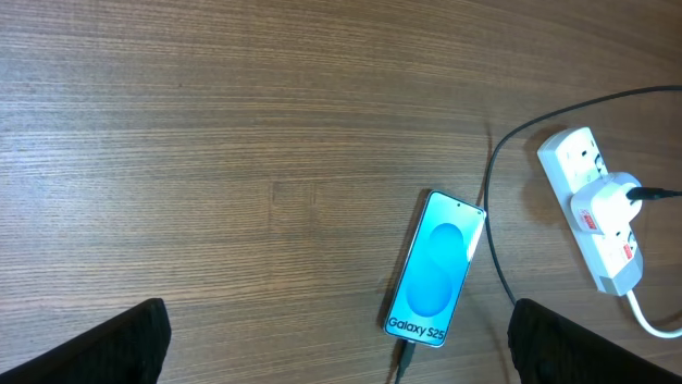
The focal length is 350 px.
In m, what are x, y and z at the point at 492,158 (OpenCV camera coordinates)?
(0.160, -0.036, 0.372)

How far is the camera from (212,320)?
29.3 centimetres

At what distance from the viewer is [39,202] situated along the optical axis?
0.835ft

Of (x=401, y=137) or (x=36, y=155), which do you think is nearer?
(x=36, y=155)

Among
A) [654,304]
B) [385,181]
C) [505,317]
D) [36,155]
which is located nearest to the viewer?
[36,155]

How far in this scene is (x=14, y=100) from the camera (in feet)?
0.814

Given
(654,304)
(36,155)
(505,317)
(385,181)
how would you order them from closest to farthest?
(36,155)
(385,181)
(505,317)
(654,304)

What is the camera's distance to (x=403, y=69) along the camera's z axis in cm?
33.8

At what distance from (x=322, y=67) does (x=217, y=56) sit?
0.089m

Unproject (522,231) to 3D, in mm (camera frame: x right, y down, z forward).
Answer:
(203, 44, 390)

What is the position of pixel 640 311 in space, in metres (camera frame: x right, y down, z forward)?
(0.373, 0.149, 0.432)

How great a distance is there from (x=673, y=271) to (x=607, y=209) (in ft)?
0.777

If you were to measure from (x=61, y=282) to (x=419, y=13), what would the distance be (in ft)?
1.250

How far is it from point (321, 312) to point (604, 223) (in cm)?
30.0

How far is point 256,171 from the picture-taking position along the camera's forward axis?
11.81 inches

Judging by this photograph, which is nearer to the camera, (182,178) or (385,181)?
(182,178)

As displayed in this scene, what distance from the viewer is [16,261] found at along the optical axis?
0.251 meters

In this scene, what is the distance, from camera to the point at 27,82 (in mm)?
250

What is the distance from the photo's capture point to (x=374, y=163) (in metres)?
0.333

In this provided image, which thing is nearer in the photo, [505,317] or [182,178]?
[182,178]

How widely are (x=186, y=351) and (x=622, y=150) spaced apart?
53.4cm

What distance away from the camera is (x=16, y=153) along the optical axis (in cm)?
24.9

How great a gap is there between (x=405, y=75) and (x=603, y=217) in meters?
0.248
